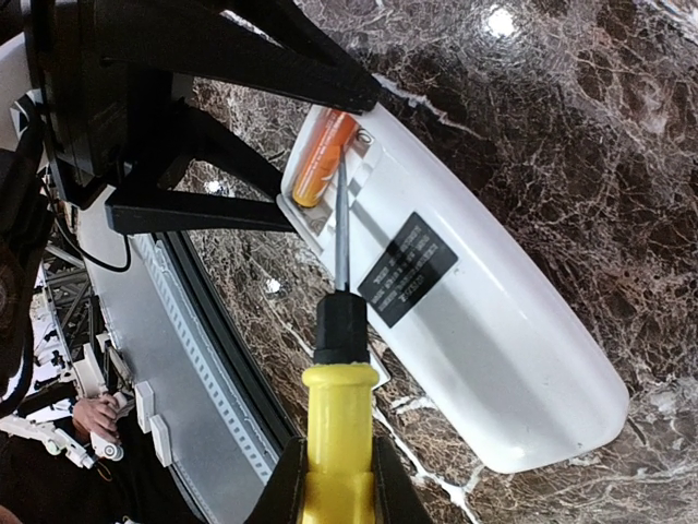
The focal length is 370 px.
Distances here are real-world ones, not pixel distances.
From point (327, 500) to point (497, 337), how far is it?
0.056 metres

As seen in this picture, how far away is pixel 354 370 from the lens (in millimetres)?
82

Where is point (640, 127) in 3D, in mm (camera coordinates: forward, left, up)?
(97, -108, 49)

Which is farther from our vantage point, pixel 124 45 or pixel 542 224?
pixel 542 224

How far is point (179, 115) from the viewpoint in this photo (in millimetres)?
147

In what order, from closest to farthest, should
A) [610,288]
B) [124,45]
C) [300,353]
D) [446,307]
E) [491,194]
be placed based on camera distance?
[124,45]
[446,307]
[610,288]
[491,194]
[300,353]

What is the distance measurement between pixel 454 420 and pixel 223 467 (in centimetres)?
42.4

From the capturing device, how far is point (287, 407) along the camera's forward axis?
0.282 m

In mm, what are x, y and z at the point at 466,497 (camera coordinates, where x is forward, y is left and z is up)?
(183, -76, -138)

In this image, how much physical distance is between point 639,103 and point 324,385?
14.1 cm

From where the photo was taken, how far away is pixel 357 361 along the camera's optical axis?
0.276ft

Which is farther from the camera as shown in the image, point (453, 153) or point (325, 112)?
point (453, 153)

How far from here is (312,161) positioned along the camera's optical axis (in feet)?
0.395

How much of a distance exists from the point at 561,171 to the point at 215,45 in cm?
12.5

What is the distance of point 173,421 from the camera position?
52.1 cm

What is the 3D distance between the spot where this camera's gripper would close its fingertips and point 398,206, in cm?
6.9

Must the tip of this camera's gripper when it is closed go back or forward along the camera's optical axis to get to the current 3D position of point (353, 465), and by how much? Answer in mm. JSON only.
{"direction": "back", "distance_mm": 19}

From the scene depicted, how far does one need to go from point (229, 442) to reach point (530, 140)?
0.405 metres

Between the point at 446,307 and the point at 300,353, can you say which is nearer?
the point at 446,307

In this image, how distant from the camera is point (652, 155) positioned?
0.097 meters

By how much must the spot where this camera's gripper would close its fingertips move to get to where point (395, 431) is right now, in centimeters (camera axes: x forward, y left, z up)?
(11.6, -3.4, -5.0)

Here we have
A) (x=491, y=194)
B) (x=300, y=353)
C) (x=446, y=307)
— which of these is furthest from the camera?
(x=300, y=353)

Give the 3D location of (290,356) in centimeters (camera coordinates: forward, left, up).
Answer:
(26.2, 3.4, -6.7)

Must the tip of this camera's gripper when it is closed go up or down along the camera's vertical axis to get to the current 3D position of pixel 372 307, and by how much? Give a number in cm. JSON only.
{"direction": "up", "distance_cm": 3.8}

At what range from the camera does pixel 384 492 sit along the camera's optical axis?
65 mm

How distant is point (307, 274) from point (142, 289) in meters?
0.334

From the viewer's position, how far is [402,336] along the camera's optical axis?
0.112m
